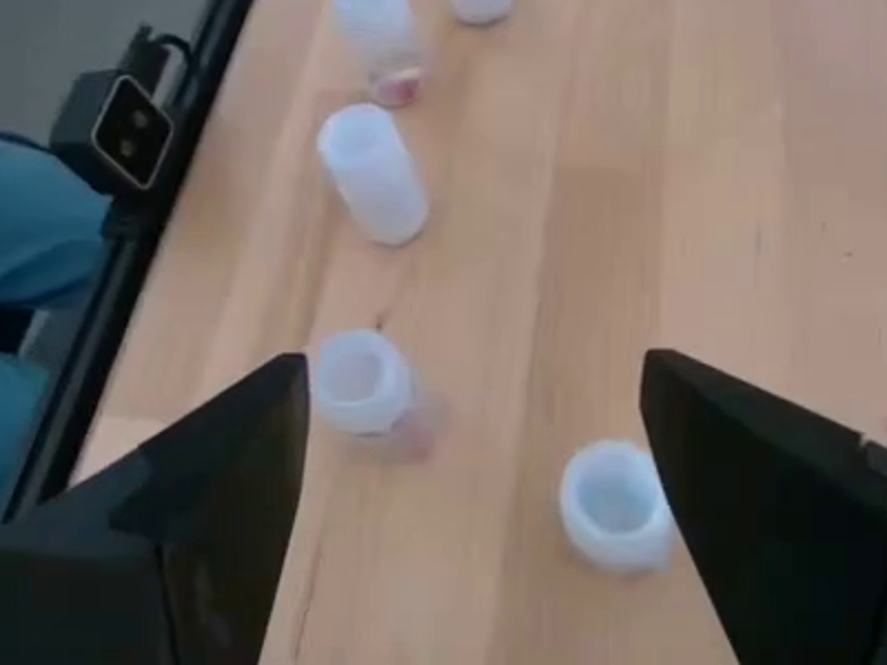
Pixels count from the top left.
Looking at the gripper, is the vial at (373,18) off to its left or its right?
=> Left, I think.
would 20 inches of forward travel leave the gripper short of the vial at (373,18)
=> No.
